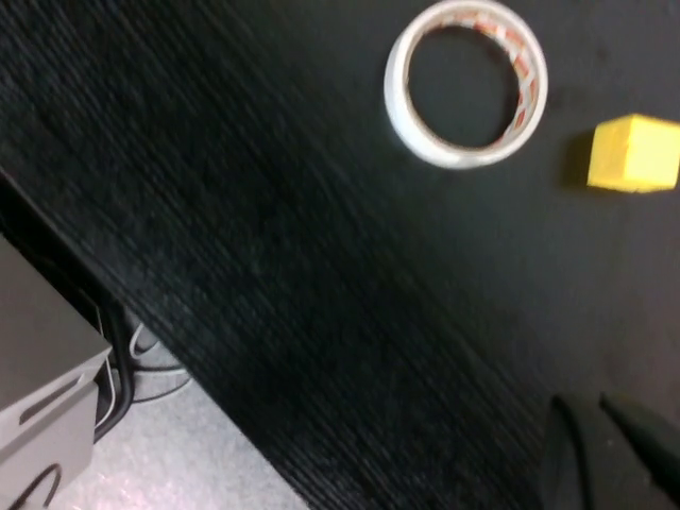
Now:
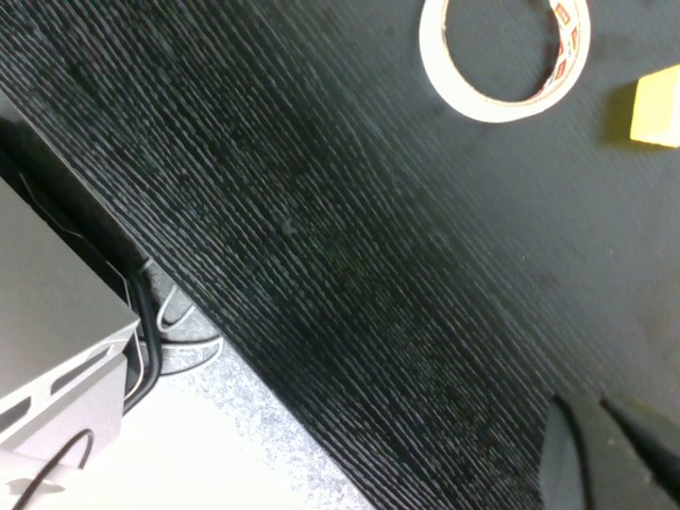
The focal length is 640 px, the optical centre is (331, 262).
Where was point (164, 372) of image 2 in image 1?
[136, 399]
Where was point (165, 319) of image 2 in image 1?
[138, 345]
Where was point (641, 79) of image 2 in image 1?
[598, 127]
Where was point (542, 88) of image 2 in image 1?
[502, 136]
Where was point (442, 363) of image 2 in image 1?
[409, 400]
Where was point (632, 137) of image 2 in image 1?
[589, 183]
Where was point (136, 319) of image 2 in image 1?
[108, 346]
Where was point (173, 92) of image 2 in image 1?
[143, 139]
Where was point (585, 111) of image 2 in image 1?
[544, 156]
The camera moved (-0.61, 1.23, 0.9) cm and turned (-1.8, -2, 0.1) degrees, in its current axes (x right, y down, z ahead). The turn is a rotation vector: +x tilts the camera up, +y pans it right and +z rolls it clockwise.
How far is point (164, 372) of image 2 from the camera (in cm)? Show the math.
In image 1: (136, 399)
Lens distortion: small
Corrected for the turn = (136, 399) rotated by (1.8, 2, -0.1) degrees = (162, 377)
Disparity in y = 377 − 372 = 5 px, too small to triangulate
Estimated depth ≈ 123.9 cm
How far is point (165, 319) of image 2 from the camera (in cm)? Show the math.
In image 1: (138, 345)
Lens distortion: small
Corrected for the turn = (138, 345) rotated by (1.8, 2, -0.1) degrees = (163, 324)
Disparity in y = 324 − 319 = 5 px, too small to triangulate
Estimated depth ≈ 122.1 cm
